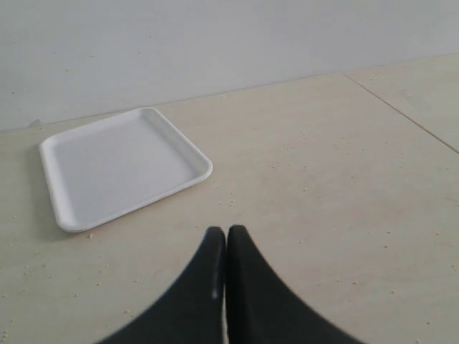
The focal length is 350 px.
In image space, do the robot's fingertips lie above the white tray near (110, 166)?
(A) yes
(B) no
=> B
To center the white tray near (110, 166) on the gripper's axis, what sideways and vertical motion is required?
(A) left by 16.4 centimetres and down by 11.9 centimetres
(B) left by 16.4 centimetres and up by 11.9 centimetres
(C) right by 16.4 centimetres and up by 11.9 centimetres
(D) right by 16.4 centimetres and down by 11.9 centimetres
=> A
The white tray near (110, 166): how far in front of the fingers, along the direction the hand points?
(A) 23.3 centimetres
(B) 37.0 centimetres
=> B
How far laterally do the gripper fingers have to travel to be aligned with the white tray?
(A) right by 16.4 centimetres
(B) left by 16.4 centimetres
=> B
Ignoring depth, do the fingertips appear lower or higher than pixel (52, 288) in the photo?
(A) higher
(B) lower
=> A
